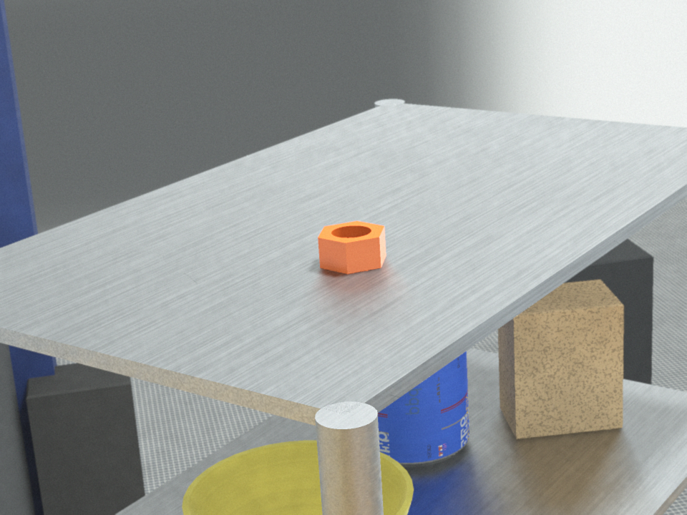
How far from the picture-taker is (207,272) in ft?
1.775

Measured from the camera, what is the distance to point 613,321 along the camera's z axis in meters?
0.713

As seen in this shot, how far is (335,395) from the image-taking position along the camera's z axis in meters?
0.418

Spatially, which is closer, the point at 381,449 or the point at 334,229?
the point at 334,229

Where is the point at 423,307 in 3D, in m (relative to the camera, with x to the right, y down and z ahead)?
(0.030, 0.019, 0.486)

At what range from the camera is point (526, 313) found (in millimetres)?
707

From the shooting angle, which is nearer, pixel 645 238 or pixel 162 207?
pixel 162 207

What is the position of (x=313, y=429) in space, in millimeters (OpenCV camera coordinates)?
(-17, 101, 759)

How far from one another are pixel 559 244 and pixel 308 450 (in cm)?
19.4

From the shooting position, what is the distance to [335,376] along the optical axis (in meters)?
0.432

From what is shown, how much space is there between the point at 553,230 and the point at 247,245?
0.134 m

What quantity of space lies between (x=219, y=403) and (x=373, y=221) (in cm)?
347.0

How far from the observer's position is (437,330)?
0.465 metres

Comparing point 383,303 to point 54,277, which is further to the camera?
point 54,277

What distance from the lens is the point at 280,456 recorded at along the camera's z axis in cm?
66.6

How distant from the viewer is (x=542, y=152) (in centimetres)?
69.2

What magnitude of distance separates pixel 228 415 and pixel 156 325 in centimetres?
347.2

